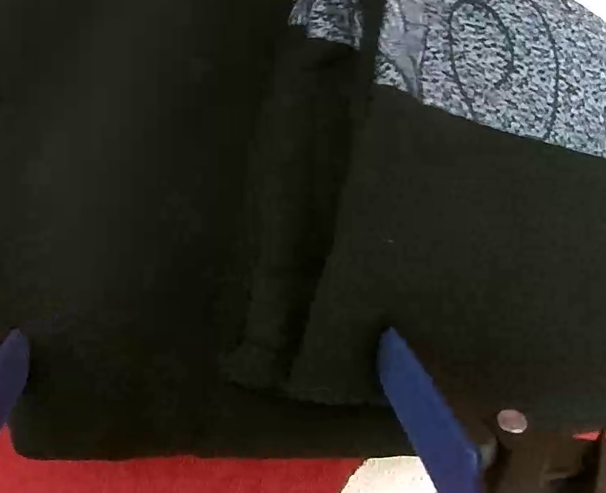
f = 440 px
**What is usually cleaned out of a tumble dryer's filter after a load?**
Lint

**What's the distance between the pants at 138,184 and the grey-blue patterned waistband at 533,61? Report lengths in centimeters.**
14.0 cm

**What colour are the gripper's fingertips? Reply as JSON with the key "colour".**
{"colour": "blue"}

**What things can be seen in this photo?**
There is folded dark fabric with a patterned section, a red and cream surface beneath it, and parts of a gripper at the edges.

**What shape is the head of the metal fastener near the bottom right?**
The head of the fastener is round.

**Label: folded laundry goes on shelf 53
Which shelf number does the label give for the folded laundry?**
The label gives shelf 53.

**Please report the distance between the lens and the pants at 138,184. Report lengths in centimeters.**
12.2 cm

